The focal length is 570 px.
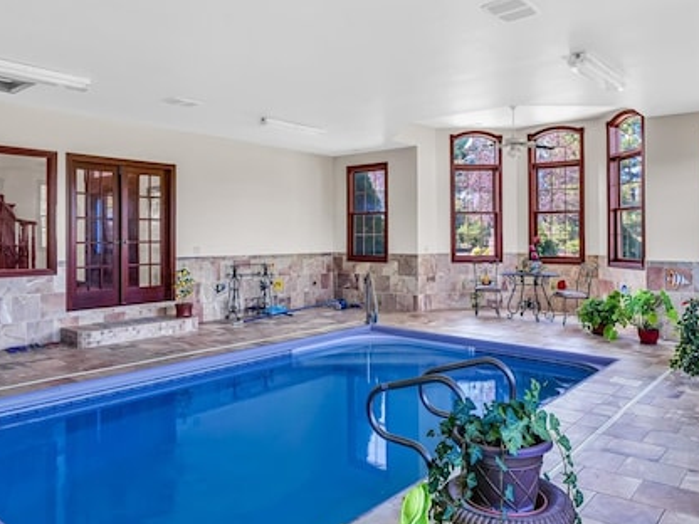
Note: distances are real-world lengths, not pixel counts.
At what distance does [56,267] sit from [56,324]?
0.74 metres

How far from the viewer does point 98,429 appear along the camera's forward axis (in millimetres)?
4918

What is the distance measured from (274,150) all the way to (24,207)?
405cm

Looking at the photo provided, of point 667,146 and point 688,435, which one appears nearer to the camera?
point 688,435

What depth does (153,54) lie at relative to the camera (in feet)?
16.9

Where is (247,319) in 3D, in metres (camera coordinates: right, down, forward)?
(-1.65, 0.95, 9.30)

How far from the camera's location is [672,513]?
2.81 m

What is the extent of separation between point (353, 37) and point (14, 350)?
18.1 feet

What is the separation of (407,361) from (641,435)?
348cm

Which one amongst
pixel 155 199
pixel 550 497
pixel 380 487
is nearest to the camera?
pixel 550 497

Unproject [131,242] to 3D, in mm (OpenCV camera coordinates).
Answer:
(-3159, -280, 8369)

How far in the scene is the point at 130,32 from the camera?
462 cm

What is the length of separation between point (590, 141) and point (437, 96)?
369cm

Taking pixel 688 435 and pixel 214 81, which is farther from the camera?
pixel 214 81

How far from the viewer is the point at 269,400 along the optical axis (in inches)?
226

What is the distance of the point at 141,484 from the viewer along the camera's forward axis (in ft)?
12.8

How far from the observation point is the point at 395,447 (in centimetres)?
443

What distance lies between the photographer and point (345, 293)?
436 inches

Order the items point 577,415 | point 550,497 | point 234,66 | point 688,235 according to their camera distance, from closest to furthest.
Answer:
point 550,497
point 577,415
point 234,66
point 688,235

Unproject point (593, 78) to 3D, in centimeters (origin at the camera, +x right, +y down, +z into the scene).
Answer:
(241, -181, 552)

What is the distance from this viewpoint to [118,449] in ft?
14.8

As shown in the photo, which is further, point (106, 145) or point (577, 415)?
point (106, 145)

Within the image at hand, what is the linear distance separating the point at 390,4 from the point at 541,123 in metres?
6.16
